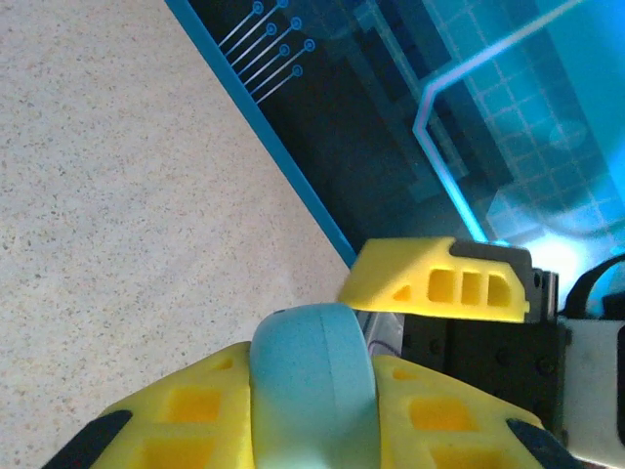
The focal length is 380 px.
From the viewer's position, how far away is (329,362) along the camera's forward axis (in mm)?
71

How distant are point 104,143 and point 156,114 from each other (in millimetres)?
91

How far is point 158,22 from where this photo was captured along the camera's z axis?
0.527 metres

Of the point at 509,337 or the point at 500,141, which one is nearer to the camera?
the point at 509,337

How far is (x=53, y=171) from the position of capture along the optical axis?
0.340 metres

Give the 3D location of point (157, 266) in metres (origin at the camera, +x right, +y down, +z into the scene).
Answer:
(-0.158, 0.033, 0.387)

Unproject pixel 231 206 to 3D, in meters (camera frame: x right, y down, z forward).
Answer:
(-0.106, -0.036, 0.503)

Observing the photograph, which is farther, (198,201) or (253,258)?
(253,258)

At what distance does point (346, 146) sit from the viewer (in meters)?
0.637

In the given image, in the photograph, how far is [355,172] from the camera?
65.3cm

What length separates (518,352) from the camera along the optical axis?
147 millimetres

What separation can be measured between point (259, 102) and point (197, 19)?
0.162 metres

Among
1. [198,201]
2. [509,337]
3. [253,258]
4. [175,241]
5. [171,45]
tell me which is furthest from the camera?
[171,45]

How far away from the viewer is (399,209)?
0.657 m

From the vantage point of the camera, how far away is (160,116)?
1.525 feet

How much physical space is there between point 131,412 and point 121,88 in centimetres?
46.3

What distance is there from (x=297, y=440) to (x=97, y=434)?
3.2 cm

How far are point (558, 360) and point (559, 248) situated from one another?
0.555 meters

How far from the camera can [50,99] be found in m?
0.363

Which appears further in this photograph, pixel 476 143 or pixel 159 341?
pixel 476 143

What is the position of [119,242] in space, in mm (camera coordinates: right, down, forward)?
(-186, 9, 365)

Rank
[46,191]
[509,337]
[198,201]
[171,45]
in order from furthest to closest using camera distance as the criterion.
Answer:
[171,45] > [198,201] > [46,191] > [509,337]

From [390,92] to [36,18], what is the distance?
0.441 metres
